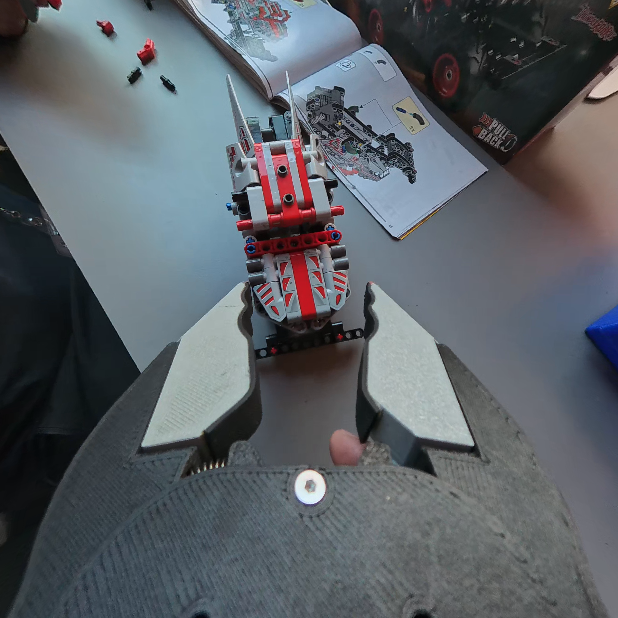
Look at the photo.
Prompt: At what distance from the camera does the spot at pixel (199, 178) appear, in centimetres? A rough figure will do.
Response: 23 cm

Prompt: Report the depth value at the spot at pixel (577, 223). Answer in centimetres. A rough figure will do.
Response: 25 cm

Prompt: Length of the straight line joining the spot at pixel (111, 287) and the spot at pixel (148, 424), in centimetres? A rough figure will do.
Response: 19 cm

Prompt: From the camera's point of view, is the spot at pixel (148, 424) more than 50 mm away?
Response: yes

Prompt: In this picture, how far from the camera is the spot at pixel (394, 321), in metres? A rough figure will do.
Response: 0.10 m

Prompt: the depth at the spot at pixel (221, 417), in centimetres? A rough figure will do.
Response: 7 cm

